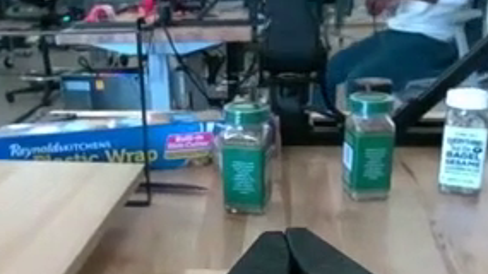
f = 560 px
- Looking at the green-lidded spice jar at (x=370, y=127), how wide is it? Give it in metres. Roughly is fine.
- The green-lidded spice jar at (x=370, y=127): about 0.05 metres.
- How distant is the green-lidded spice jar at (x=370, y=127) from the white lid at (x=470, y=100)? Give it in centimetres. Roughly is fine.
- Approximately 11 centimetres.
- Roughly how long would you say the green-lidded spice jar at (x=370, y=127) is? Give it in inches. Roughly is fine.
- Roughly 4 inches.
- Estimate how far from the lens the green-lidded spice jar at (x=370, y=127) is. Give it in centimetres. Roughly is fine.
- It's roughly 56 centimetres from the lens.
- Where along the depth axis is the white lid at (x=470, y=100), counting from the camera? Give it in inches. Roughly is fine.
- The white lid at (x=470, y=100) sits about 22 inches away.
